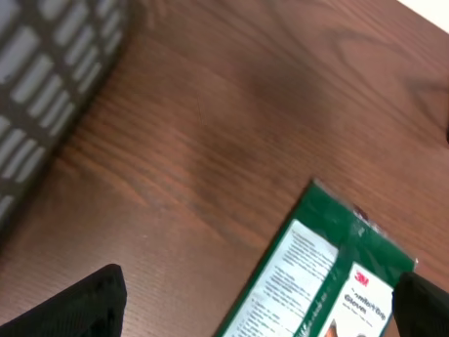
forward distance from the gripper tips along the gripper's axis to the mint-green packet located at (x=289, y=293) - 5 inches
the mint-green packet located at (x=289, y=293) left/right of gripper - Right
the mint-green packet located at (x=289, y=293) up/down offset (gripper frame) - Down: 5 inches
